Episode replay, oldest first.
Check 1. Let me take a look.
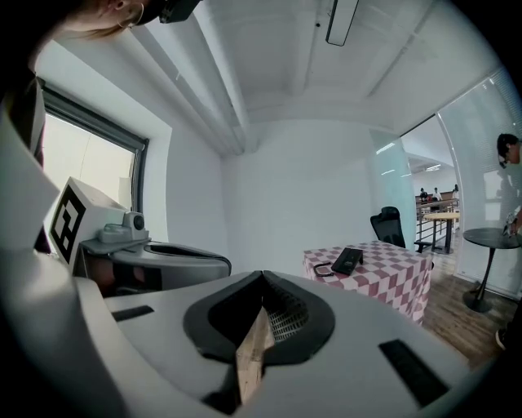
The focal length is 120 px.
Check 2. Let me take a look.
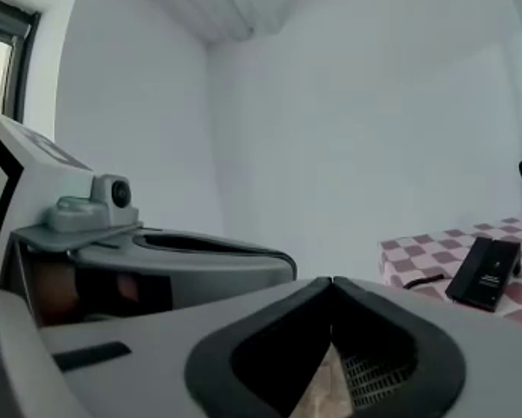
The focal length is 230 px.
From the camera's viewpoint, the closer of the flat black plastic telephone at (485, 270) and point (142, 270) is point (142, 270).
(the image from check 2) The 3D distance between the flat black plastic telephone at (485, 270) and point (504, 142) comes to 1.4 metres.
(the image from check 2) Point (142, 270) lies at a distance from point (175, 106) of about 1.3 metres.
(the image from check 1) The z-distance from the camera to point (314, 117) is 1.6 metres.
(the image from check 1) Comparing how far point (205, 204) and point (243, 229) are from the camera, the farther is point (243, 229).
